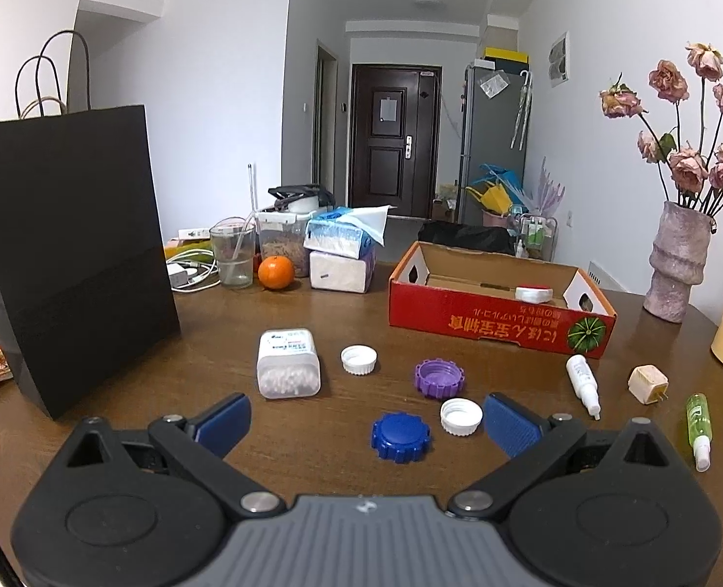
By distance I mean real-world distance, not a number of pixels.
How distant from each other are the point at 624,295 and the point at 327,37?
3.912 meters

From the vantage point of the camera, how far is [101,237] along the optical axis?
0.350 metres

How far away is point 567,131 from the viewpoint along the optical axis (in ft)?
5.950

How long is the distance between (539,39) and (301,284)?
2956mm

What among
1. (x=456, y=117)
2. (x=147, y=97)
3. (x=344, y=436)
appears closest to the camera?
(x=344, y=436)

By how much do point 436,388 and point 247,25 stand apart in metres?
3.161

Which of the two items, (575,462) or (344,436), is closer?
(575,462)

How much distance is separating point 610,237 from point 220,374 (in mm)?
1586

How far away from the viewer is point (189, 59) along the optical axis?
8.028ft

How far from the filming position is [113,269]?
373 millimetres

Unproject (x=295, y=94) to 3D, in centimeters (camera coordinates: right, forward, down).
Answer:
(-57.1, 275.9, -170.1)

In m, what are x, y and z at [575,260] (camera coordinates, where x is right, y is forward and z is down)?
(1.134, 1.700, -0.183)

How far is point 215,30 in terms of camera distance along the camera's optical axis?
2.321 m

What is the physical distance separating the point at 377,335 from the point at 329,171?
154.06 inches

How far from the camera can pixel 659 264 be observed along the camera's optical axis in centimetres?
56.4

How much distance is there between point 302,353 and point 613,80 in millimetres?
1769

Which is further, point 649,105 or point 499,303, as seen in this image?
point 649,105

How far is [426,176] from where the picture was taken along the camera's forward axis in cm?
466.2

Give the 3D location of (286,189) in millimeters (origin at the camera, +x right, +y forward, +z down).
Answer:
(-143, 666, -198)

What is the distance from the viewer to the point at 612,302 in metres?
0.643

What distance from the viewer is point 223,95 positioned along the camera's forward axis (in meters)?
2.554

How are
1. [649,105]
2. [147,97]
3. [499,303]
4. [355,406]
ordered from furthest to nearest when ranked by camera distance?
[147,97], [649,105], [499,303], [355,406]
